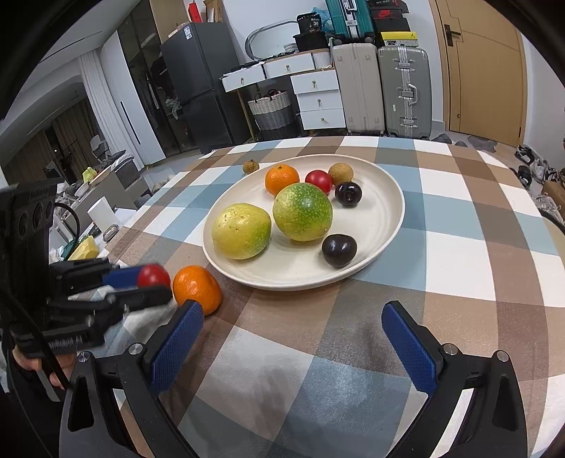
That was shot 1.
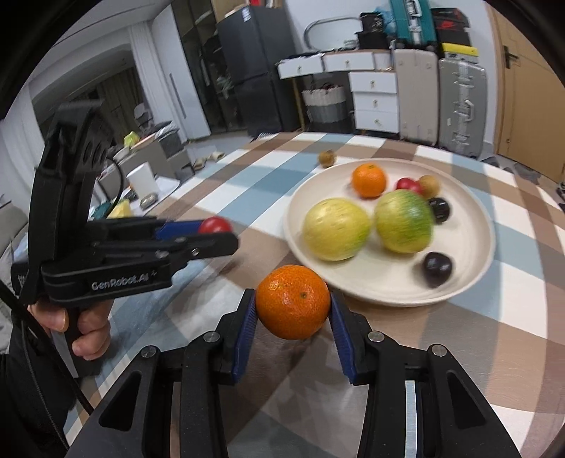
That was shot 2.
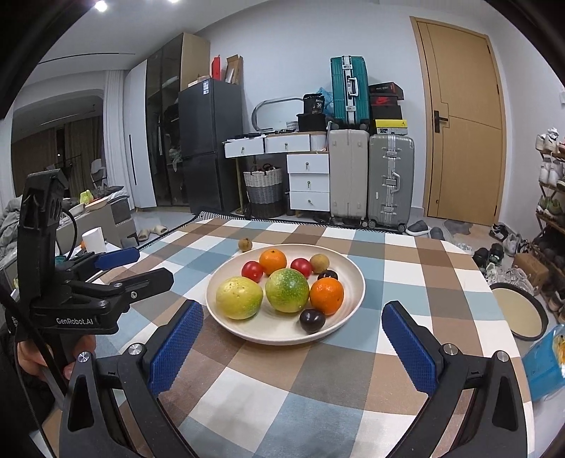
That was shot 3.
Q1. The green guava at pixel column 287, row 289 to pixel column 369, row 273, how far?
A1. About 15.1 cm apart.

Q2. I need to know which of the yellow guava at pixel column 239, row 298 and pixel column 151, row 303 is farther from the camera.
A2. Pixel column 151, row 303 sits farther back.

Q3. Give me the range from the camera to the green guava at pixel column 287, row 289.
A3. About 21.8 cm from the camera.

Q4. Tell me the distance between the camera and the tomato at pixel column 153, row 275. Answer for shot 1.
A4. I'd estimate 14.2 cm.

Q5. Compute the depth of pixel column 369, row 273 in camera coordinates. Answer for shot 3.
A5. 30.9 cm or so.

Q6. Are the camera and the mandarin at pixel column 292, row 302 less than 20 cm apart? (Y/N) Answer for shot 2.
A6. Y.

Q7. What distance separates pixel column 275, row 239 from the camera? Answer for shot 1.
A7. 20.4 cm from the camera.

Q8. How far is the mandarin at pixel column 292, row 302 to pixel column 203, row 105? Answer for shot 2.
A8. ~300.4 cm

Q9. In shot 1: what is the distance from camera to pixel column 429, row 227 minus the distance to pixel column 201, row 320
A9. The gap is 6.3 cm.

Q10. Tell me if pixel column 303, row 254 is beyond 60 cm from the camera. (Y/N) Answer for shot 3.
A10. N.

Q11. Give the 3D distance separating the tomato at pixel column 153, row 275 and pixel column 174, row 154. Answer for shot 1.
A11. About 288.8 cm.

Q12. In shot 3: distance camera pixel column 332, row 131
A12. 144.5 cm.

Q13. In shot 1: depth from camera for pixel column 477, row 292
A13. Depth: 11.8 cm.

